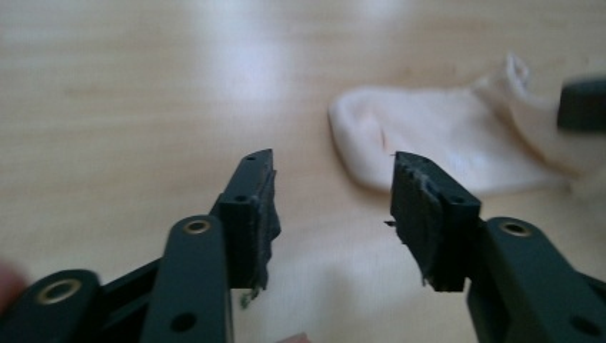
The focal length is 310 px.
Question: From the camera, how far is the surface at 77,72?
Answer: 16.4 cm

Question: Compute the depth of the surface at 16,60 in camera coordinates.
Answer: 16.1 cm

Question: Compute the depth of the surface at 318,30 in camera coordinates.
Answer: 23.6 cm

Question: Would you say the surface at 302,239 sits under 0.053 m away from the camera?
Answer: nope

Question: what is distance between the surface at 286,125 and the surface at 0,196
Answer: 12.2 cm

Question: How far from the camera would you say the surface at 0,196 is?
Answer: 11.7 cm

